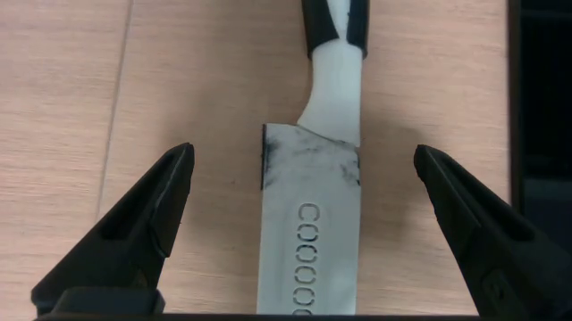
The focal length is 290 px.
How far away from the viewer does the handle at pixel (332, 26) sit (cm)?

14.0 centimeters.

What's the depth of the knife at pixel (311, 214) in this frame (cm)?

12.6 centimeters.

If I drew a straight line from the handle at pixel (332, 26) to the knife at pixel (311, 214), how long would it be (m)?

0.090 meters.

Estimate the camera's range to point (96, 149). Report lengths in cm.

15.6 centimeters.

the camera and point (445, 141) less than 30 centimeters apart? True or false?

True.

